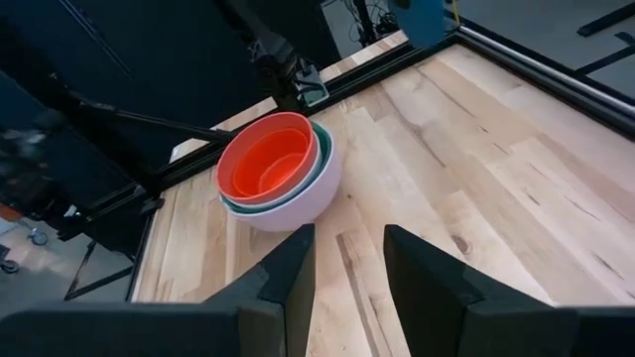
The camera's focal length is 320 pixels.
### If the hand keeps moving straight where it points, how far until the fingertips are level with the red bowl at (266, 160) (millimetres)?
385

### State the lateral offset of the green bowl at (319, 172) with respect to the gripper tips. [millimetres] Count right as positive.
-10

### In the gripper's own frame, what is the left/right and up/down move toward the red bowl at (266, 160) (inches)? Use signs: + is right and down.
[-3.7, 3.5]

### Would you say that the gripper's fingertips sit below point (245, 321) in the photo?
no

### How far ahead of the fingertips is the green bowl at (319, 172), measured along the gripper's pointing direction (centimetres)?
29.5

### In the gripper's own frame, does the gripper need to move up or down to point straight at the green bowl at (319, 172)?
down

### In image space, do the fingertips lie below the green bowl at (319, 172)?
yes

